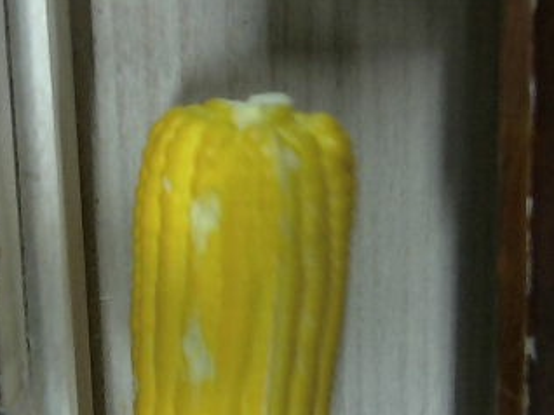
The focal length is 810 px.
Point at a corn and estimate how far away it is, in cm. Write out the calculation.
Location: (246, 182)
Endpoints: (133, 358), (333, 362)
Apparent span = √((333 - 133)² + (362 - 358)²) = 200 px
Real span ≈ 4.8 cm
Distance from the camera = focal length · real span / apparent span = 810 · 4.8 / 200 = 19.4 cm
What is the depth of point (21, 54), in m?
0.174
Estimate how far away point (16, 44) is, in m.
0.174
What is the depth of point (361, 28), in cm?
21.3
